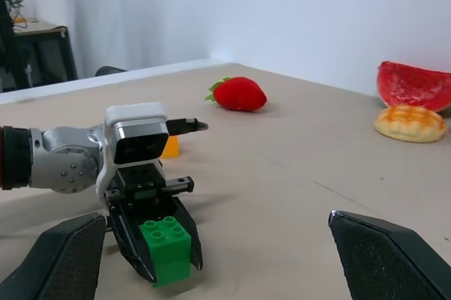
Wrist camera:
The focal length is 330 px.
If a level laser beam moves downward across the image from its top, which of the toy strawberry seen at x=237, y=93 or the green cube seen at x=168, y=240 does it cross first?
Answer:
The toy strawberry.
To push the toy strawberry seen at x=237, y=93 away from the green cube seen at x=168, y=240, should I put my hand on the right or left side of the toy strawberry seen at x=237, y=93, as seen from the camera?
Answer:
Left.
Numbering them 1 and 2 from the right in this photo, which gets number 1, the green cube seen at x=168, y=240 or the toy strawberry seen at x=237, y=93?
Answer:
The toy strawberry.
